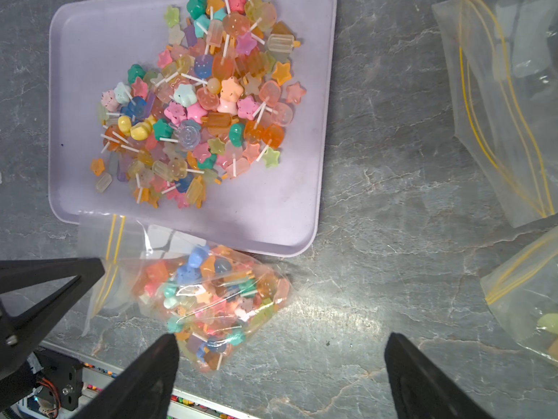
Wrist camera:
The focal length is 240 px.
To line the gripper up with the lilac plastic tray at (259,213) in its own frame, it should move 2.3 cm to the left and 3.6 cm down.
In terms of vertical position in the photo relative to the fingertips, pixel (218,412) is further down.
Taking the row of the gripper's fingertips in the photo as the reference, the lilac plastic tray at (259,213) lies above it.
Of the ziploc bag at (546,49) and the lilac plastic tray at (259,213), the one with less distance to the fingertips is the lilac plastic tray.
